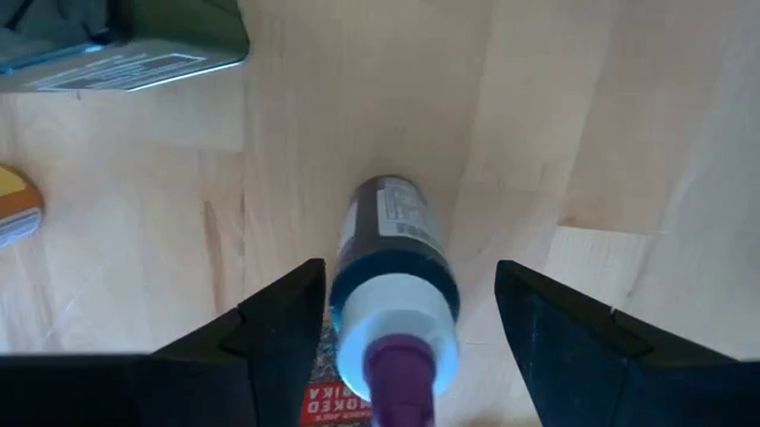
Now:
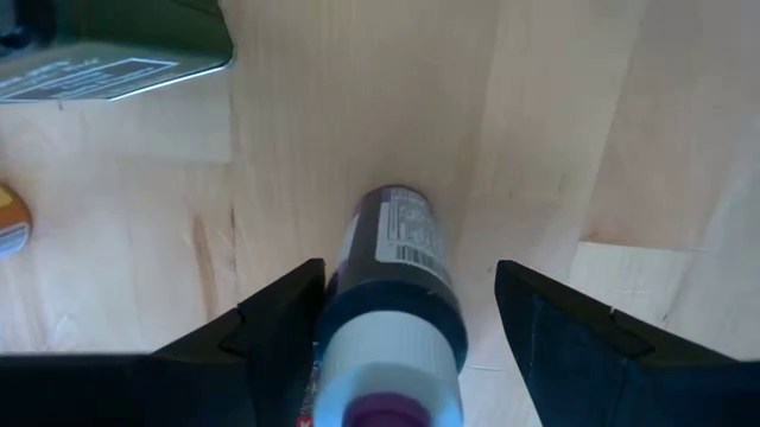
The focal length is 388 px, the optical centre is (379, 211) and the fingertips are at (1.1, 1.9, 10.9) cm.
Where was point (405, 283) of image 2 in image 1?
[406, 251]
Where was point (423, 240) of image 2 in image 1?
[418, 219]
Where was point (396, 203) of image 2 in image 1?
[390, 190]
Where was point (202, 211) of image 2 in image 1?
[212, 198]
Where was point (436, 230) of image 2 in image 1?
[428, 213]
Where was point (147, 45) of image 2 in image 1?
[189, 42]
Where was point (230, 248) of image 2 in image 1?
[239, 233]
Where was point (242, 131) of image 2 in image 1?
[255, 122]
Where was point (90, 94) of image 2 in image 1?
[120, 84]
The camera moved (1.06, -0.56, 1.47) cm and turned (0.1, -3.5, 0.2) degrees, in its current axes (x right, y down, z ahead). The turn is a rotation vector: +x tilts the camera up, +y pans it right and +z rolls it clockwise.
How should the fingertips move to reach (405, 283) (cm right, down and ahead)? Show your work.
In image 1: (406, 251)
Lens distortion: small
With the camera's turn undone = (406, 251) rotated by (-0.1, 3.5, -0.2) degrees = (430, 252)
Shift in y = 252 - 283 = -31 px
Pixels from centre = 252 - 211 = 41 px
Depth = (focal length · move down - pixels from centre · move ahead) / shift = (388 · (-0.56) - 41 · 1.47) / (-31) = (-217.28 - 60.27) / (-31) = -277.55 / (-31) = 9.0 cm
Right of the camera = (x - centre x) · depth / focal length = (405 - 379) · 9.0 / 388 = 0.6 cm
Down from the camera = (y - centre y) · depth / focal length = (283 - 211) · 9.0 / 388 = 1.7 cm
From the fingertips = (right, down, depth) - fingertips = (0.6, 1.7, 9.0) - (1.1, 1.9, 10.9) = (-0.5, -0.2, -1.9) cm
Would the fingertips close on that exact spot? yes
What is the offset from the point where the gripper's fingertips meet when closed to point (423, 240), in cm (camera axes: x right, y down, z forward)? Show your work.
In image 1: (418, 219)
Lens distortion: small
With the camera's turn undone = (418, 219) rotated by (-0.1, 3.5, -0.2) degrees = (442, 220)
Shift in y = 220 - 240 = -20 px
Pixels from centre = 220 - 211 = 9 px
Depth = (focal length · move down - pixels from centre · move ahead) / shift = (388 · (-0.56) - 9 · 1.47) / (-20) = (-217.28 - 13.23) / (-20) = -230.51 / (-20) = 11.5 cm
Right of the camera = (x - centre x) · depth / focal length = (423 - 379) · 11.5 / 388 = 1.3 cm
Down from the camera = (y - centre y) · depth / focal length = (240 - 211) · 11.5 / 388 = 0.9 cm
From the fingertips = (right, down, depth) - fingertips = (1.3, 0.9, 11.5) - (1.1, 1.9, 10.9) = (0.2, -1.0, 0.6) cm
Would the fingertips close on that exact spot? maybe
